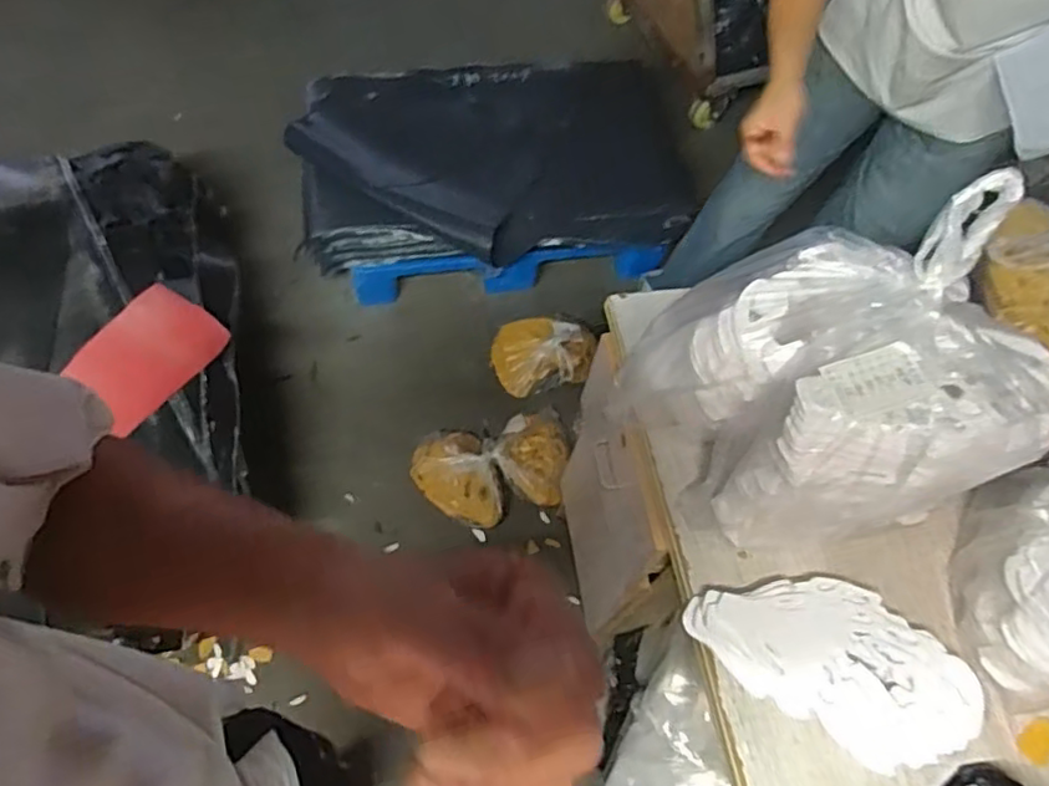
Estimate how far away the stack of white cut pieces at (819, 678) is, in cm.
70.0
